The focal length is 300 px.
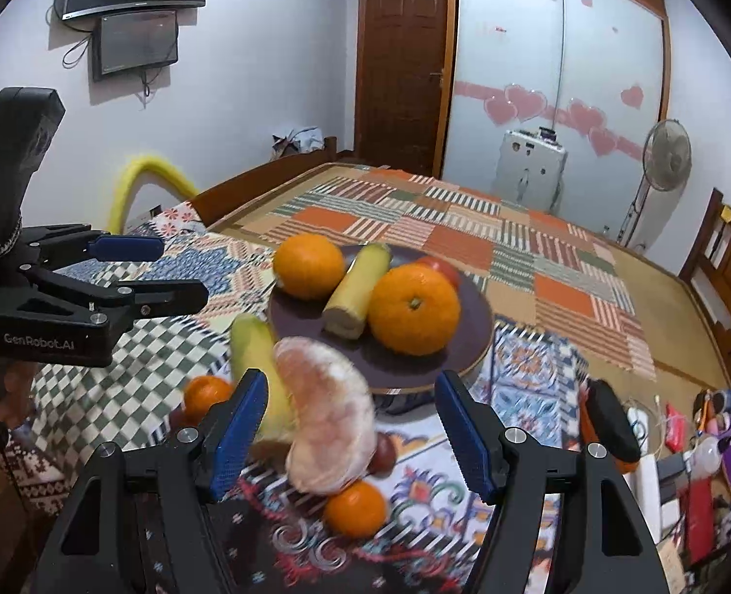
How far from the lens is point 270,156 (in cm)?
179.4

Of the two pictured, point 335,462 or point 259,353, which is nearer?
point 335,462

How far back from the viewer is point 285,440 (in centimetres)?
14.4

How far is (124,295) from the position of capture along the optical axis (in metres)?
0.096

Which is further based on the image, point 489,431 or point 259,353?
point 259,353

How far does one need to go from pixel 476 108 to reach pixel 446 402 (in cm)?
206.8

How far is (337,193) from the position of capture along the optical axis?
1017 millimetres

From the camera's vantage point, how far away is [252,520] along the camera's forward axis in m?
0.129

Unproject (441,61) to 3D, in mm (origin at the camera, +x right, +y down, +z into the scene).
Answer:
(658, -1937, 1870)

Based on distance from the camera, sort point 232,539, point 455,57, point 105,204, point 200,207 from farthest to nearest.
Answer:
1. point 455,57
2. point 105,204
3. point 200,207
4. point 232,539

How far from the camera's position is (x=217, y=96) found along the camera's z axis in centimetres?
118.5

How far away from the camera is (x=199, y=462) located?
0.197 feet

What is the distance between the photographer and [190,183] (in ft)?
4.076

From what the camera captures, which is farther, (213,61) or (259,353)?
(213,61)

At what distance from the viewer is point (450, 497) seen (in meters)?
0.152

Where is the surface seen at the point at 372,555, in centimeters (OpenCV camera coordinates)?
(0.7, 14.3, 12.2)

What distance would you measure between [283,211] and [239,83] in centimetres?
111.8

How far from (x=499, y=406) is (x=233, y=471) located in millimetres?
199

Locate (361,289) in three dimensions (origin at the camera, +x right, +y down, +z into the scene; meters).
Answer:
(-0.003, -0.006, 0.240)

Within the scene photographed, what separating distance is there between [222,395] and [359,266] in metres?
0.158

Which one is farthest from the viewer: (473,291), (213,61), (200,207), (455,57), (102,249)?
(455,57)

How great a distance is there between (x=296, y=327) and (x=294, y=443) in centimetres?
11.3

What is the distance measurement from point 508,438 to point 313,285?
0.646 feet
